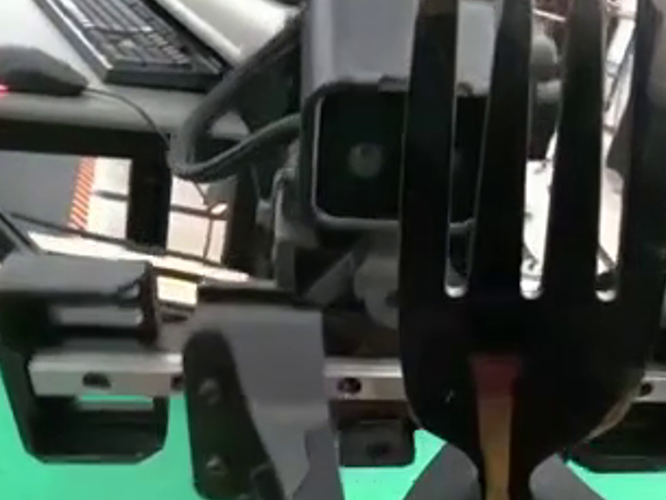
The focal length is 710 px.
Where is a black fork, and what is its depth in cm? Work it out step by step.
Location: (525, 363)
Edge pixels: (401, 327), (652, 343)
Span in the image = √((652 - 401)² + (343 - 327)²) = 252 px
Real span ≈ 3.2 cm
Depth = focal length · real span / span in the image = 710 · 3.2 / 252 = 9.0 cm
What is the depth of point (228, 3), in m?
1.10
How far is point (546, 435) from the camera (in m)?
0.10
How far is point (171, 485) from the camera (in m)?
0.43
